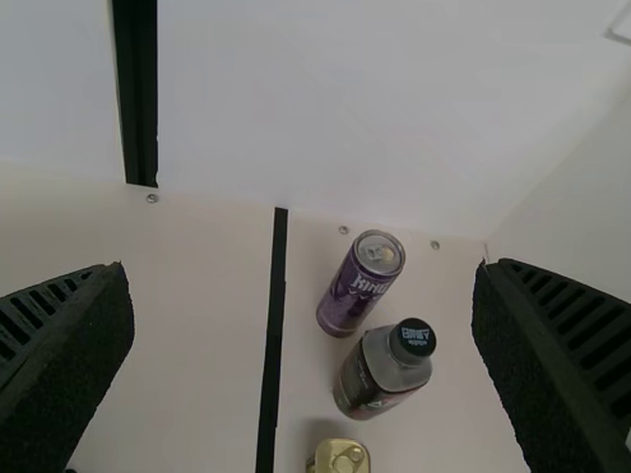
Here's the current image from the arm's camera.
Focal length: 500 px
Q: Can you estimate how wide the bottle at (x=386, y=365) actually is?
A: About 6.9 cm.
Q: Check whether the can at (x=372, y=263) measures more than 10 cm from side to side. Return a boolean.
A: false
